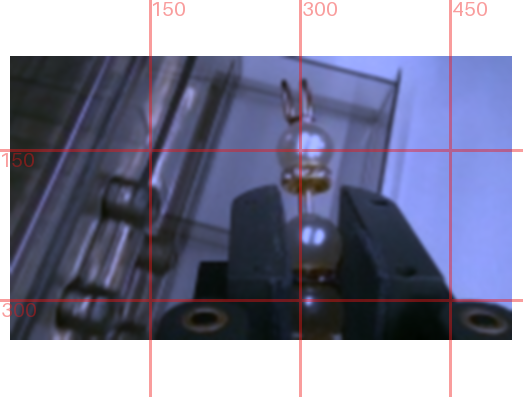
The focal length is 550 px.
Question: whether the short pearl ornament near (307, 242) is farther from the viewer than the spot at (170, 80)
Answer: no

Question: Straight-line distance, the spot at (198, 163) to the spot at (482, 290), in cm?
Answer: about 12.2 cm

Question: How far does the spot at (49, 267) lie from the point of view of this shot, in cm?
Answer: about 10.4 cm

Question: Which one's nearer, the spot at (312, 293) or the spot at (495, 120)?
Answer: the spot at (312, 293)

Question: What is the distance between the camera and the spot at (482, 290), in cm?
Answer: about 21.0 cm

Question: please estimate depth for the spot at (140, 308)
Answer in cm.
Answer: about 15.4 cm

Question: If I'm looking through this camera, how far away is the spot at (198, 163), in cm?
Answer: about 22.7 cm

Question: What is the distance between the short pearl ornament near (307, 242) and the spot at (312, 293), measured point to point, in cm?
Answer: about 0.9 cm

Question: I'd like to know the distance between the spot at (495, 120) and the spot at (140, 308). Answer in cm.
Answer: about 17.5 cm

